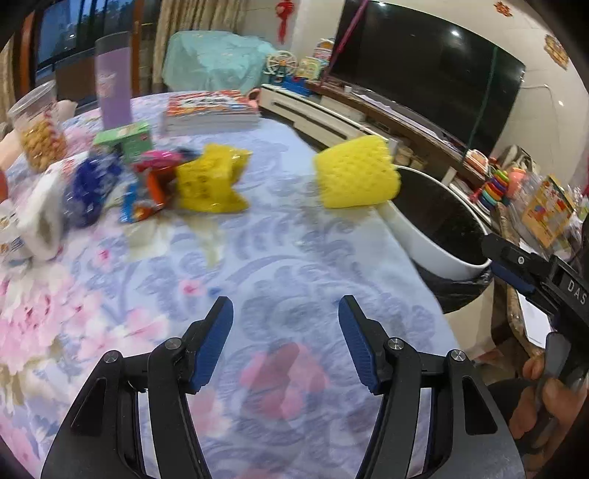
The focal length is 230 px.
Need to know the nearer one: the surface at 371,250 or the surface at 399,330.
(A) the surface at 399,330
(B) the surface at 371,250
Answer:
A
Camera-to-surface at 109,129 range?
(A) 11in
(B) 22in
Answer:
A
Tell me the distance from the viewpoint to the surface at 313,319.
(A) 6in
(B) 9in
Answer:
A
If you measured straight from the surface at 371,250 to the surface at 223,341 with a ruler, what would you get?
(A) 4in
(B) 6in
Answer:
B
I need to know which is nearer the camera, the surface at 223,341 or the surface at 97,212.
(A) the surface at 223,341
(B) the surface at 97,212
Answer:
A
depth from camera for the surface at 333,221
(A) 12in
(B) 8in
(C) 18in
Answer:
B
